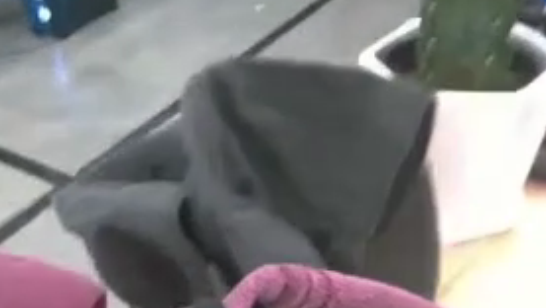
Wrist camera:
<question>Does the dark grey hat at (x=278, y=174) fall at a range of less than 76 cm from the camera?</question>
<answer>Yep</answer>
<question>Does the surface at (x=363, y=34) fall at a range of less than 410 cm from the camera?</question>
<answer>Yep</answer>
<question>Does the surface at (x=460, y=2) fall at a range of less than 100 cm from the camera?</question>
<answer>Yep</answer>
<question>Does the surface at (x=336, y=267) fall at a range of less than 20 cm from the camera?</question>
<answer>Nope</answer>
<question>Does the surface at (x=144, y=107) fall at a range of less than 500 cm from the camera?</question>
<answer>Yep</answer>
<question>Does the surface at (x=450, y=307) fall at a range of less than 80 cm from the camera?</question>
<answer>Yep</answer>
